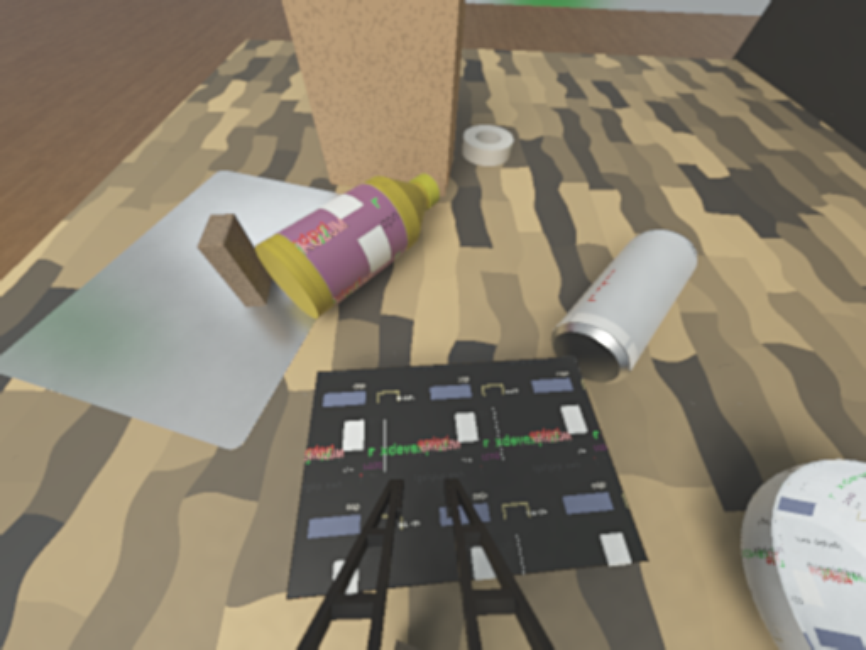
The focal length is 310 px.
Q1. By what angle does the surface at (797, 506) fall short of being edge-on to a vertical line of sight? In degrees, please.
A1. 51 deg

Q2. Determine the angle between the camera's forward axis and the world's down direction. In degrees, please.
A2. 33 deg

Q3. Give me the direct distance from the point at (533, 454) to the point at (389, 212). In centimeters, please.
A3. 19 cm

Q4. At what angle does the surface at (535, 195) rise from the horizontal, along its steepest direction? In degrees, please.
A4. 0 deg

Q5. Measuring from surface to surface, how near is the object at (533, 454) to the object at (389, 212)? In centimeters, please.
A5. 5 cm

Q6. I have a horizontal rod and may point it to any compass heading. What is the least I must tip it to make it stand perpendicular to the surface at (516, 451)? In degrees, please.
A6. 90 deg

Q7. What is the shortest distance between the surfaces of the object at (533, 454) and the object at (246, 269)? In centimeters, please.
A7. 10 cm

